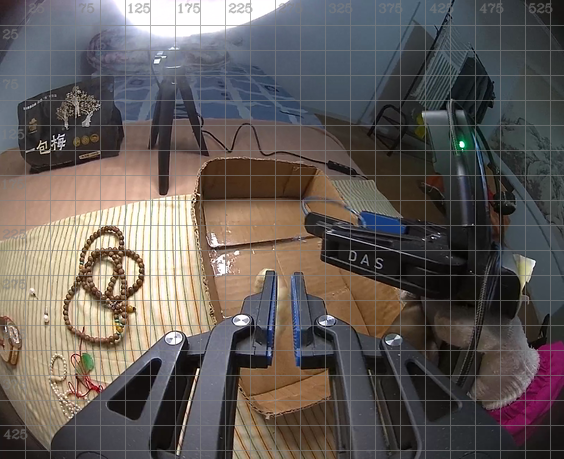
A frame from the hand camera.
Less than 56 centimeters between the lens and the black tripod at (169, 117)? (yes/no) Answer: yes
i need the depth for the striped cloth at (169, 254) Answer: approx. 21.6 centimeters
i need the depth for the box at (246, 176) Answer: approx. 27.5 centimeters
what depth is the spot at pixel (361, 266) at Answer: approx. 11.3 centimeters
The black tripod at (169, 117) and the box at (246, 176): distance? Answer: approx. 13.6 centimeters
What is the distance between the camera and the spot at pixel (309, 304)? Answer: approx. 9.3 centimeters
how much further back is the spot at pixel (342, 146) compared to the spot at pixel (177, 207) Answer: approx. 30.7 centimeters
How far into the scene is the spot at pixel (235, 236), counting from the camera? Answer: approx. 25.0 centimeters
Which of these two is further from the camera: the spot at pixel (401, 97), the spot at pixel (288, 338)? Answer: the spot at pixel (401, 97)
